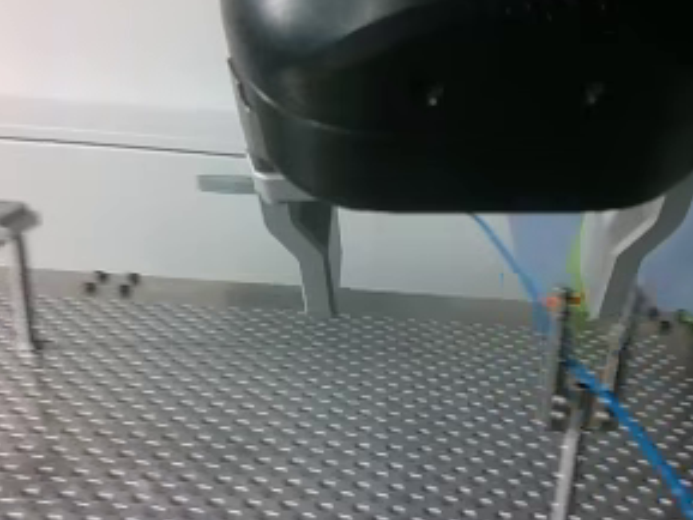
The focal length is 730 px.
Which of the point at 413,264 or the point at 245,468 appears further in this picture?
the point at 413,264

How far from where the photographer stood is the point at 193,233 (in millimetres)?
1175

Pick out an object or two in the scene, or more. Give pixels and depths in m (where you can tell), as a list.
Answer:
- cable (646,444)
- thin post (564,470): 0.305 m
- T-headed post (15,264): 0.541 m

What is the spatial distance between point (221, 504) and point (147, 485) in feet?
0.15

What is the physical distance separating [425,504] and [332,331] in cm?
22.9

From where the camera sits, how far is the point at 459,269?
3.885 feet

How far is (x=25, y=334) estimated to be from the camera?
562 mm

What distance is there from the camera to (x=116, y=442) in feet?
1.50

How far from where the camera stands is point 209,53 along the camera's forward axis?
1335mm

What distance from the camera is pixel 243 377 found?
1.772 feet

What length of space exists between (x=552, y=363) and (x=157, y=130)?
1.01m

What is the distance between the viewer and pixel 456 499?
16.29 inches

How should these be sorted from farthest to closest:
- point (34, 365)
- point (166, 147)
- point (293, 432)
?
point (166, 147) → point (34, 365) → point (293, 432)

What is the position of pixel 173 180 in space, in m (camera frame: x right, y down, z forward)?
(-0.263, -0.121, 1.147)

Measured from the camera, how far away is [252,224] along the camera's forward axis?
116.5 centimetres

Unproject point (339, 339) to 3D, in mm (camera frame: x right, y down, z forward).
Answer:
(-6, 66, 608)

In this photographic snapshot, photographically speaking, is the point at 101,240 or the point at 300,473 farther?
the point at 101,240

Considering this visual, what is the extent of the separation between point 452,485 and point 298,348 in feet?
0.65
